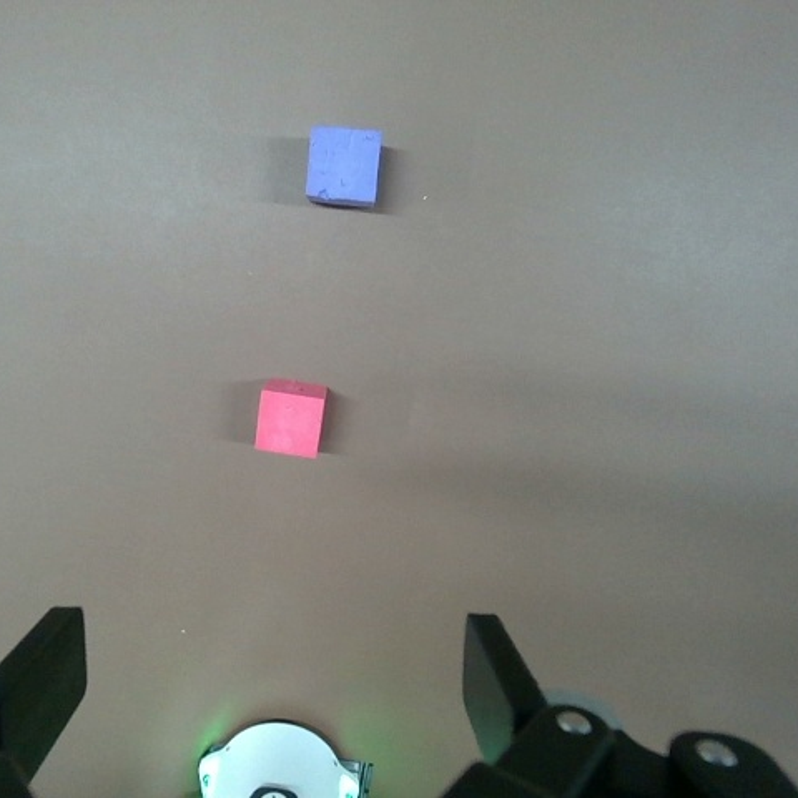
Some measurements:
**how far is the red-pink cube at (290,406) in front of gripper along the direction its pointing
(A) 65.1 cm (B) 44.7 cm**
(B) 44.7 cm

